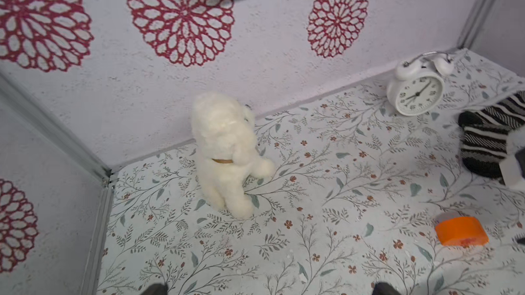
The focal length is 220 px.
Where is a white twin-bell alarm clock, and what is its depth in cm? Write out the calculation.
Pixel: (415, 90)
Edges: (394, 72), (444, 91)
Apparent size = √((444 − 394)² + (91 − 72)²) = 53 px
True size ≈ 11.7 cm
Depth = focal length × true size ÷ apparent size = 220 × 11.7 ÷ 53 = 48.6 cm
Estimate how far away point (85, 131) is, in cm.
54.7
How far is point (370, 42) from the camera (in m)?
0.619
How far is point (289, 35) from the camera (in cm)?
53.7
